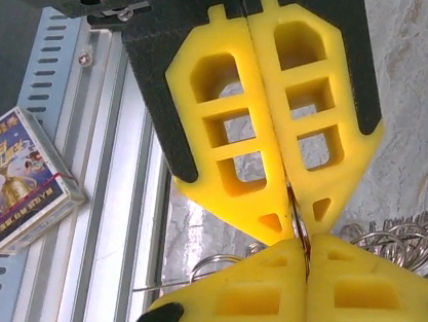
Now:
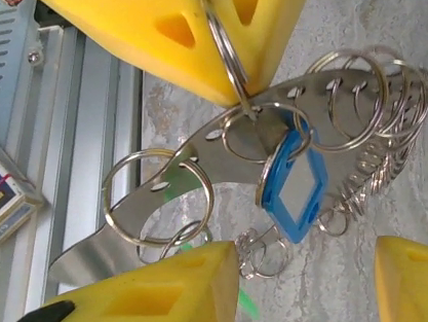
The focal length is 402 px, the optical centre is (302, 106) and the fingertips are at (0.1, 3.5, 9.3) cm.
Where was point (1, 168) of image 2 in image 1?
[52, 165]
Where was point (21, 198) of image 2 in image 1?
[67, 196]
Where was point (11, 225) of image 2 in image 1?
[57, 217]
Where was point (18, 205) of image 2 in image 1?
[65, 202]
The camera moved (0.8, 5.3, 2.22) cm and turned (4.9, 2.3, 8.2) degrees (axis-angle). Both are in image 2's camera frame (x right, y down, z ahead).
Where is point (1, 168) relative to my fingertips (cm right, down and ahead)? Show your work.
In image 1: (52, 165)
Lens distortion: small
Corrected for the turn = (52, 165) rotated by (-4.9, -2.3, -8.2) degrees = (38, 241)
Disparity in y = 241 - 168 = 73 px
Pixels from centre = 241 - 106 = 135 px
Depth = (focal length × move down - pixels from centre × move ahead) / disparity = (402 × 5.3 - 135 × 2.22) / 73 = (2130.6 - 299.7) / 73 = 1830.9 / 73 = 25.1 cm
Right of the camera ≈ -19.0 cm
Down from the camera ≈ 3.9 cm
From the fingertips = (right, down, depth) - fingertips = (-19.0, 3.9, 25.1) - (0.1, 3.5, 9.3) = (-19.1, 0.4, 15.8) cm
Between the fingers? no
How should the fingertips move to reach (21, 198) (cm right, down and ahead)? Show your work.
In image 1: (67, 196)
Lens distortion: small
Corrected for the turn = (67, 196) rotated by (-4.9, -2.3, -8.2) degrees = (57, 271)
Disparity in y = 271 - 198 = 73 px
Pixels from centre = 271 - 106 = 165 px
Depth = (focal length × move down - pixels from centre × move ahead) / disparity = (402 × 5.3 - 165 × 2.22) / 73 = (2130.6 - 366.3) / 73 = 1764.3 / 73 = 24.2 cm
Right of the camera ≈ -17.2 cm
Down from the camera ≈ 5.6 cm
From the fingertips = (right, down, depth) - fingertips = (-17.2, 5.6, 24.2) - (0.1, 3.5, 9.3) = (-17.3, 2.1, 14.9) cm
Between the fingers? no
